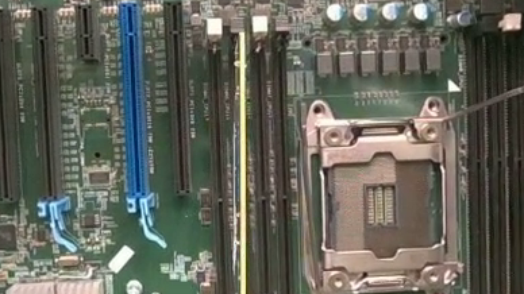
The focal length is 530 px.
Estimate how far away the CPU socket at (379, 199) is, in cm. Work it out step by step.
Real span ≈ 8.3 cm
Edge pixels: (375, 120), (384, 291)
Apparent span = √((384 - 375)² + (291 - 120)²) = 171 px
Depth = focal length · real span / apparent span = 530 · 8.3 / 171 = 25.7 cm
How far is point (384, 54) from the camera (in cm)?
25.1
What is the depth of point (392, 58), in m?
0.25
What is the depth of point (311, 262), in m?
0.26
